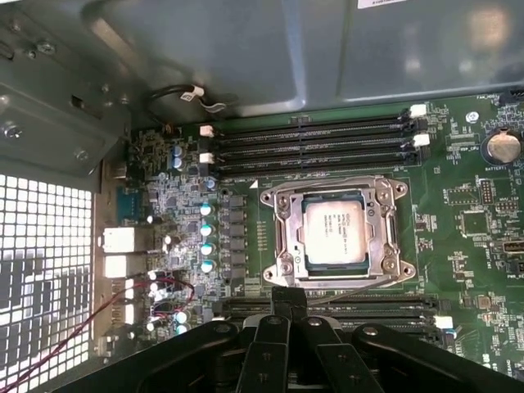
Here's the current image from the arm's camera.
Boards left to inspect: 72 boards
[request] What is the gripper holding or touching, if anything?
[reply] The gripper doesn't appear to be holding anything.
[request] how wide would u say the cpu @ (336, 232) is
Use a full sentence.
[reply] The real-world width of the cpu @ (336, 232) is close to 40 mm.
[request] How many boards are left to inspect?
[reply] 72 boards
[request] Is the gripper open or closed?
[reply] The gripper looks closed.
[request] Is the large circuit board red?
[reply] No, it's green.
